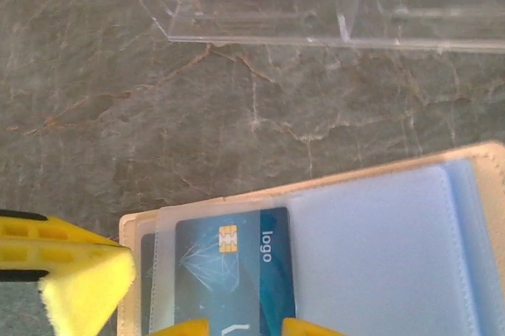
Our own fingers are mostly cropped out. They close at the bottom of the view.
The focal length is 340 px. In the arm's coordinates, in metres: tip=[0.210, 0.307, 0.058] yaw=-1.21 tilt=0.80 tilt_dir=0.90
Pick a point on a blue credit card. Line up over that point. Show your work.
Blue credit card: at (233, 288)
Spot straight below the gripper: (292, 320)
Gap right in the picture ≈ -0.022 m
Gap up in the picture ≈ 0.012 m
Picture right, in the arm's axes = (cos(yaw), sin(yaw)) = (cos(-1.21), sin(-1.21)) = (0.353, -0.936)
Picture up, in the arm's axes = (-sin(yaw), cos(yaw)) = (0.936, 0.353)
Move = gap right × picture right + gap up × picture up = -0.022 × (0.353, -0.936) + 0.012 × (0.936, 0.353) = (0.003, 0.025) m
Goal = tip + move = (0.210, 0.307) + (0.003, 0.025) = (0.213, 0.332) m
Distance to move = √(0.003² + 0.025²) = 0.025 m
Lined up to begin with (within 0.02 m)? 0.025 ≥ 0.02, so no
